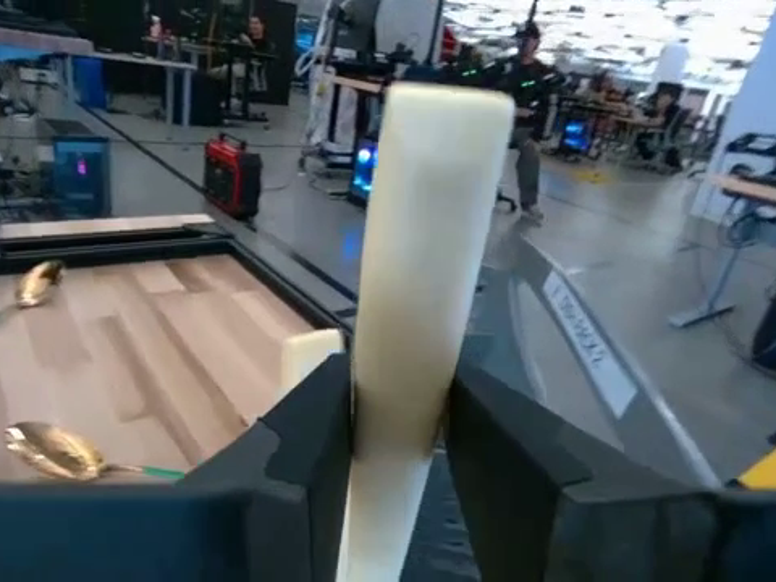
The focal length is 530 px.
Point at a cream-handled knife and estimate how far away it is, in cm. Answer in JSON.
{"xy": [416, 275], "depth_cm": 8.1}
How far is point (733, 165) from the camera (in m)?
2.64
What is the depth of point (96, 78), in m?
5.12
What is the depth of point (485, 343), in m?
0.34
